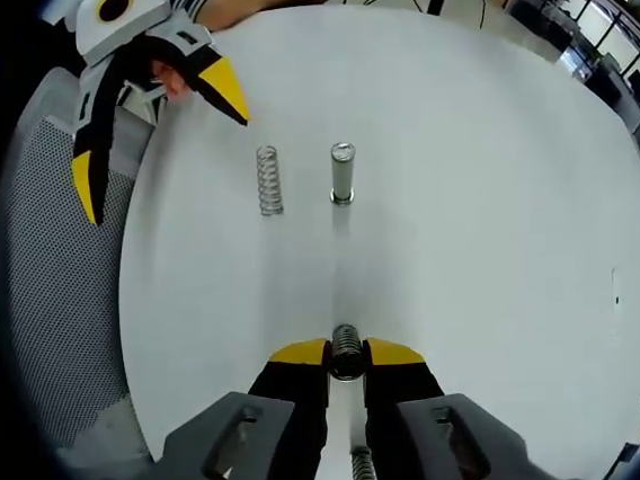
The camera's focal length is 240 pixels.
Operator: Looking at this photo, what's the depth of the spring seen at (347, 349), in cm? Roughly is fine. Digits only.
Robot: 11
Operator: Which is farther out, the surface at (419, 99) or the surface at (498, 326)?
Robot: surface at (419, 99)
Operator: What depth does the camera see the surface at (223, 245) at, in cm? Roughly is fine. Digits only.
Robot: 16
Operator: Are the camera and the surface at (432, 89) separated by more than 40 cm? Answer yes or no.
Robot: no
Operator: How far back from the lens is the surface at (304, 204), in cm? Roughly is fine. Digits only.
Robot: 16
Operator: distance the surface at (498, 326) and the surface at (432, 89)
Answer in cm. Roughly is fine. Digits only.
Robot: 22
